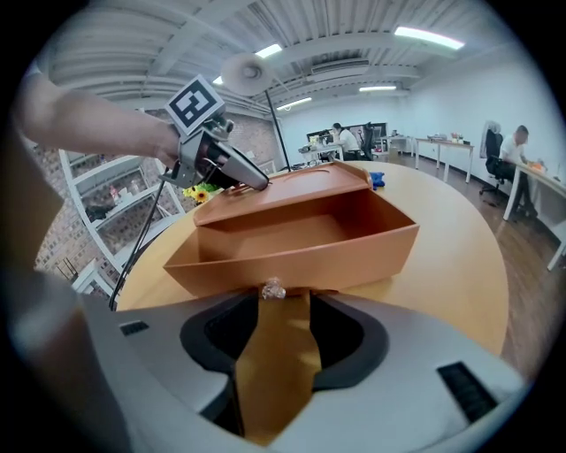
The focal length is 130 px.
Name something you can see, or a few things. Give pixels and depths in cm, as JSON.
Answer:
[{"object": "box", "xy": [301, 238], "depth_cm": 20.2}]

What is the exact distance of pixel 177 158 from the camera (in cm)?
16.2

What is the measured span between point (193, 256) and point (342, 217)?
0.755 ft

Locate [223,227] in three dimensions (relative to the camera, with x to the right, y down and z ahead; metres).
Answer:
(-0.110, 0.006, 0.230)

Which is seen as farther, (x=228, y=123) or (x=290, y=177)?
(x=290, y=177)

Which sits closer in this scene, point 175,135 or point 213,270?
point 213,270

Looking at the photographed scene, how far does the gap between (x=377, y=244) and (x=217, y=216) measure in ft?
0.604

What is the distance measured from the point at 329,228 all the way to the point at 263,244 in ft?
0.347

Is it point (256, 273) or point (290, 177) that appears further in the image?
point (290, 177)

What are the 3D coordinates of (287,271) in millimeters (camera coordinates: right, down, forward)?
(3, 34, 96)

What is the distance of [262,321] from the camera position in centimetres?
11.0

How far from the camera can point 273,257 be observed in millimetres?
88

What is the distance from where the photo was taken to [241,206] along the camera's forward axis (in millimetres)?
174

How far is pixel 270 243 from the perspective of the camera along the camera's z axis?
207mm

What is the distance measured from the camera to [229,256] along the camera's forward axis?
0.651ft

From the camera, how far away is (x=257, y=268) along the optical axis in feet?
0.310

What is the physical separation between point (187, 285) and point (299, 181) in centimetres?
20.0

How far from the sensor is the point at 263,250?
7.67 inches
